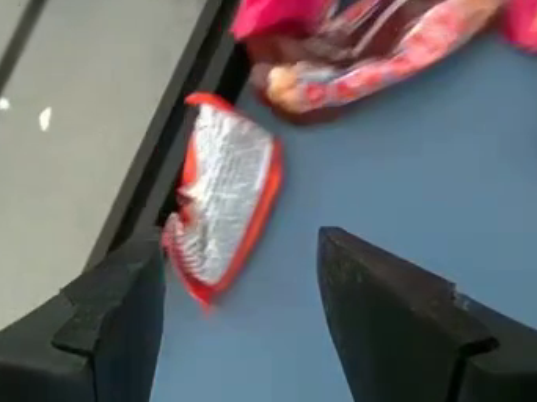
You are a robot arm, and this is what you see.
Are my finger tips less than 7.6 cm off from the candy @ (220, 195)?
yes
